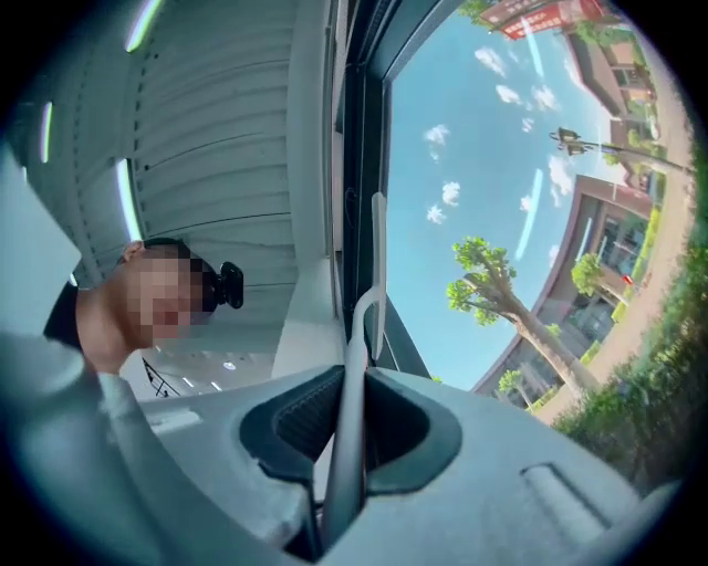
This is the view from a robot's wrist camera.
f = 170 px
<question>For this image, is the spot at pixel <289, 238> less than 300 cm away from the camera? (Y/N)</question>
<answer>Y</answer>
<question>Estimate the camera's range to the spot at pixel <347, 419>. Round it. Tell me briefly.</question>
<answer>Looks like 8 cm.</answer>
<question>Can you tell how far the spot at pixel <261, 284> is from the camera? Round it. Tell me briefly.</question>
<answer>About 159 cm from the camera.</answer>
<question>Depth difference? the spot at pixel <280, 182> vs. the spot at pixel <349, 159>. Round it. Tell me briefly.</question>
<answer>Close to 79 cm.</answer>
<question>Can you tell how far the spot at pixel <261, 234> is from the camera? Round it. Tell me briefly.</question>
<answer>Around 135 cm.</answer>
<question>Quick one: depth of the spot at pixel <368, 148>? Round it. Tell me briefly.</question>
<answer>It's roughly 34 cm from the lens.</answer>
<question>How far is the spot at pixel <289, 238> away from the spot at pixel <349, 159>? Round it. Tell me briefly.</question>
<answer>Somewhere around 119 cm.</answer>
<question>I need the actual distance from the spot at pixel <261, 284> to the spot at pixel <280, 182>, not the on-screen one. Round it. Tell me briefly.</question>
<answer>It comes to 99 cm.</answer>
